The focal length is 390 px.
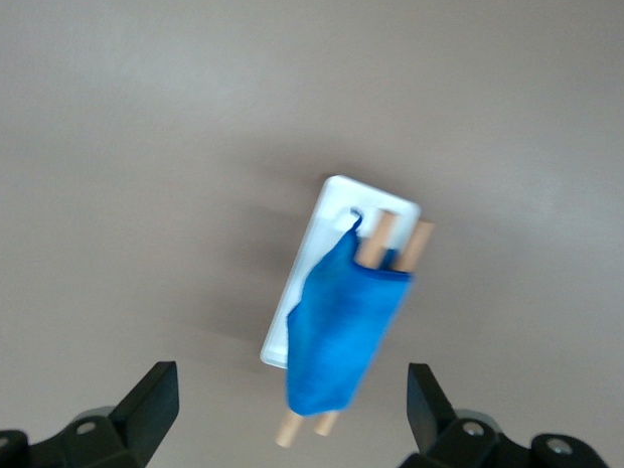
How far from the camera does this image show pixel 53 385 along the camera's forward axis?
1.543 ft

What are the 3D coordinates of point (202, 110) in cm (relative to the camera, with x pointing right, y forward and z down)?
(-11.2, 40.2, -12.7)

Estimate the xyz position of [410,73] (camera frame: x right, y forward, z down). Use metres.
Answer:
(0.102, 0.406, -0.167)

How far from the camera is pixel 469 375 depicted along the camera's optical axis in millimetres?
506

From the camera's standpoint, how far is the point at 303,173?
42.5 centimetres

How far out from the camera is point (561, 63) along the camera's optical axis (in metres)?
0.414

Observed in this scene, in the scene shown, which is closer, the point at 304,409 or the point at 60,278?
the point at 304,409

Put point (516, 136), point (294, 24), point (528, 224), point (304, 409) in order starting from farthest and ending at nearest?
point (528, 224), point (516, 136), point (294, 24), point (304, 409)

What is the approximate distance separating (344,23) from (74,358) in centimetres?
48.4

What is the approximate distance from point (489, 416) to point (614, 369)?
0.593 feet

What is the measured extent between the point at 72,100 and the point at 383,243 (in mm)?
339

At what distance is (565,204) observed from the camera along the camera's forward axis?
454 mm

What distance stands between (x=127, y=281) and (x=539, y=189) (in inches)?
19.14

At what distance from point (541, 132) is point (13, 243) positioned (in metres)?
0.594

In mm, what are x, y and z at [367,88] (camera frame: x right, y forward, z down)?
(58, 407, -152)

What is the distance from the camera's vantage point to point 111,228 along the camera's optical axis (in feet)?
1.401

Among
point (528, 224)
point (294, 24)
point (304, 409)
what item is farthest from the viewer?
point (528, 224)

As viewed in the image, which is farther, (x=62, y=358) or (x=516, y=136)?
(x=62, y=358)

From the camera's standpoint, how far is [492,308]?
482mm

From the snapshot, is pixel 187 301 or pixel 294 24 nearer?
pixel 294 24

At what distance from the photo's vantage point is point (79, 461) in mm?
89

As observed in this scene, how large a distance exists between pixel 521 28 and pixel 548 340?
1.238 ft

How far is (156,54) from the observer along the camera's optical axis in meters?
0.387
